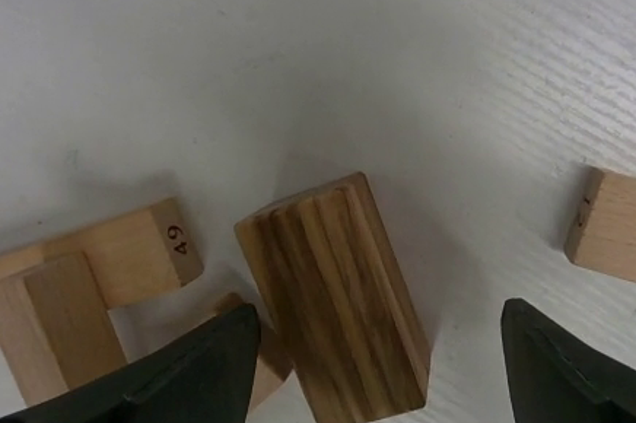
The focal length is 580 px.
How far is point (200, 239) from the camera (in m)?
0.172
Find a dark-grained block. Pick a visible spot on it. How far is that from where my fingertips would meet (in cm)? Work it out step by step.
Where the fingertips would meet: pixel (379, 313), depth ≈ 14.9 cm
Dark-grained block: pixel (334, 301), depth ≈ 14.1 cm
Ahead = object depth − fingertip depth = 14.1 − 14.9 = -0.8 cm
Right of the fingertips ≈ -1.1 cm
Down from the fingertips ≈ -0.4 cm
Straight-line distance = √(ahead² + right² + down²) = √((-0.8)² + (-1.1)² + (-0.4)²) = 1.4 cm
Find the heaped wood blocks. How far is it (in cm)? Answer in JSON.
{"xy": [61, 293], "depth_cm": 15.0}
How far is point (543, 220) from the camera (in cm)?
16.0
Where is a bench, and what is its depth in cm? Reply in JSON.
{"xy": [543, 16], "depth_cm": 14.7}
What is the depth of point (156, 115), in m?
0.164
